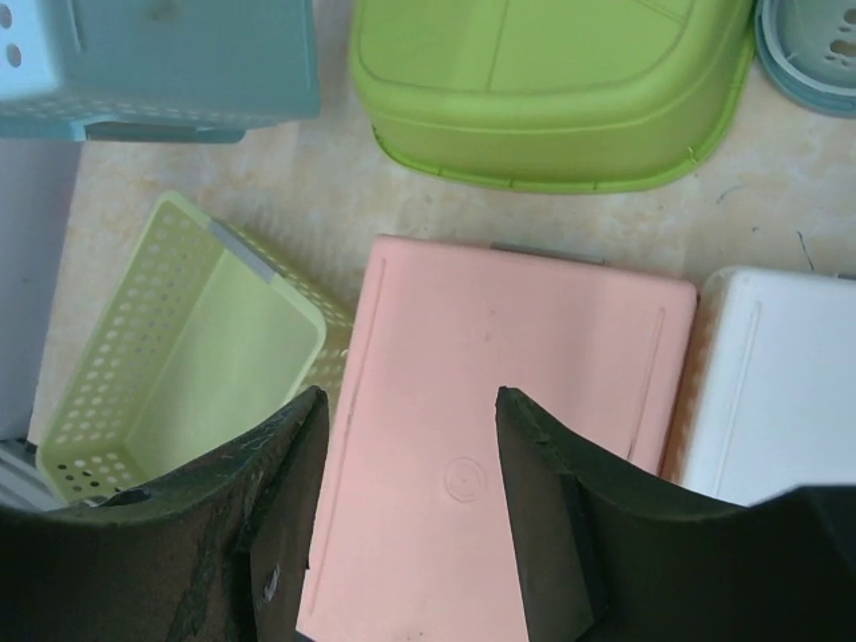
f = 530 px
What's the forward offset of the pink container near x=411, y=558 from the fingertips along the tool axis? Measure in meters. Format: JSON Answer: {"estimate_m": 0.013}
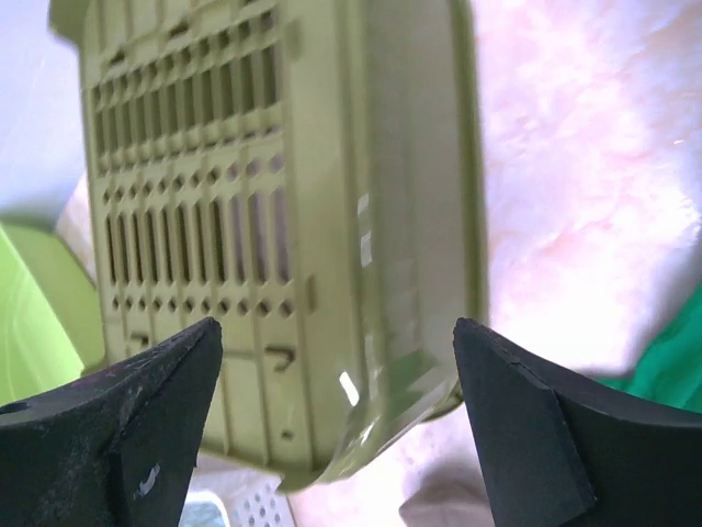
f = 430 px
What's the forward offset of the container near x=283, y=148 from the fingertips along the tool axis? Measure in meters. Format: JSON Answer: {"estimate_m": 0.111}
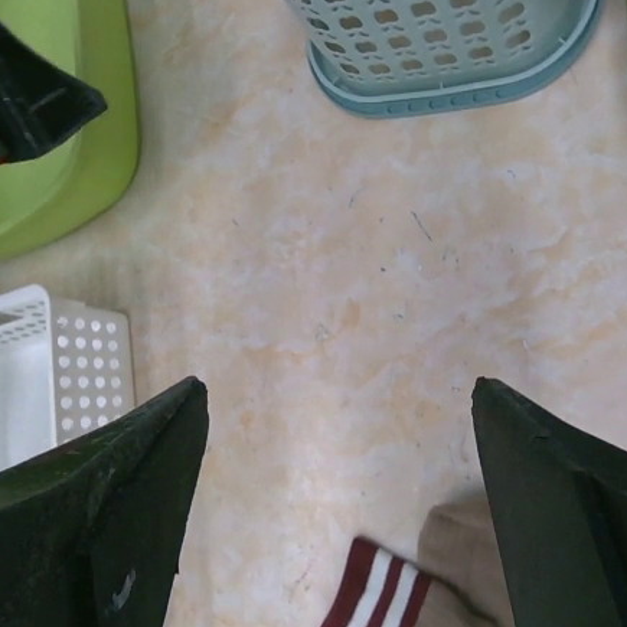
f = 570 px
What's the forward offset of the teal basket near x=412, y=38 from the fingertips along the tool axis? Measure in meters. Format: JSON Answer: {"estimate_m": 0.258}
